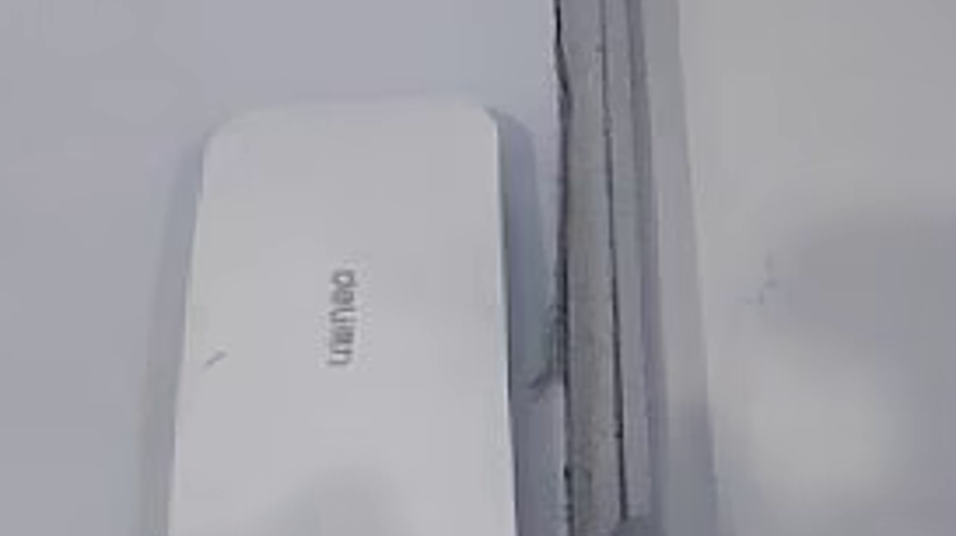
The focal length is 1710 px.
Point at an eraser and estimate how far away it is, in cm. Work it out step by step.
Location: (348, 390)
Opposite edges: (180, 394), (506, 394)
Span in pixels = 506 - 180 = 326 px
Actual span ≈ 6.1 cm
Depth = focal length · actual span / span in pixels = 1710 · 6.1 / 326 = 32.0 cm
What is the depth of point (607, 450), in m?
0.343
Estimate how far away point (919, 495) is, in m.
0.348
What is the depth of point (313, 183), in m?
0.358
